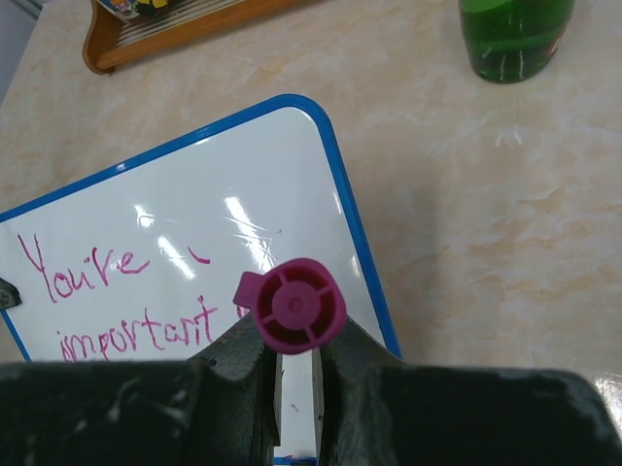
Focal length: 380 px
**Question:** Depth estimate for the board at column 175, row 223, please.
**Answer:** The camera is 21.8 centimetres from the board at column 175, row 223.

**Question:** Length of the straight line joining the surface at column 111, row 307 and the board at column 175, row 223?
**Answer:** Around 8.8 centimetres, point to point.

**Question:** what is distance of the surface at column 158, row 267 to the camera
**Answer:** Close to 23.2 centimetres.

